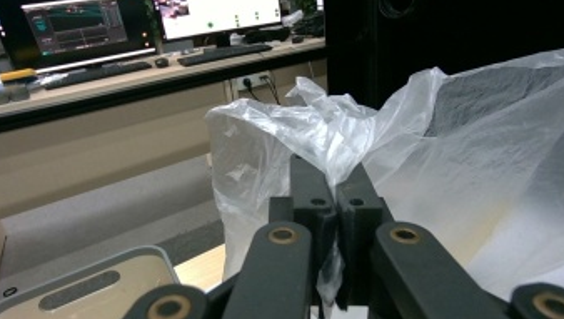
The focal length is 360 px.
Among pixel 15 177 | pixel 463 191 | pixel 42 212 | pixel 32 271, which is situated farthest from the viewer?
pixel 42 212

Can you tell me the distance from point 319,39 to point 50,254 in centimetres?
174.2

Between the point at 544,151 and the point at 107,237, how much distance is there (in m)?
1.976

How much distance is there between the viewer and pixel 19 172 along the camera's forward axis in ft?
4.570

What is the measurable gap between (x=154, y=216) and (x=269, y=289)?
2045 mm

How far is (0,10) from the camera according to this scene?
150.9 centimetres

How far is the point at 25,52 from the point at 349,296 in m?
1.963

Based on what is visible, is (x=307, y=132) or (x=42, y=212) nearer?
(x=307, y=132)

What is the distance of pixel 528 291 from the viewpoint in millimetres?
56

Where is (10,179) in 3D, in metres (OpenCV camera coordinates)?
(-1.022, 0.075, 1.385)

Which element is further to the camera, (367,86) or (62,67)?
(62,67)

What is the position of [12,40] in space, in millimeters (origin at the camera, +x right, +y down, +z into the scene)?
(-1157, -510, 1565)

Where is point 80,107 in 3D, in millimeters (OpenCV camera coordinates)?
(-544, -141, 989)

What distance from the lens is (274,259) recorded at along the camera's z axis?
0.065 meters

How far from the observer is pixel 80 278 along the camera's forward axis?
1.353 feet

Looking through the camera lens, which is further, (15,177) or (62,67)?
(62,67)

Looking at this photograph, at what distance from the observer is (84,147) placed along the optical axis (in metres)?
1.484

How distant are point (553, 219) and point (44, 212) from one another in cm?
247.2

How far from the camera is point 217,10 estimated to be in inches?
70.56

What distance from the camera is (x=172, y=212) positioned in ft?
6.496

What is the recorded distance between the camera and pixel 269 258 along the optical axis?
0.066 meters

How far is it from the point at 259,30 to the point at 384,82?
0.939m

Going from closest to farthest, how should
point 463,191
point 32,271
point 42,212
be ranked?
1. point 463,191
2. point 32,271
3. point 42,212
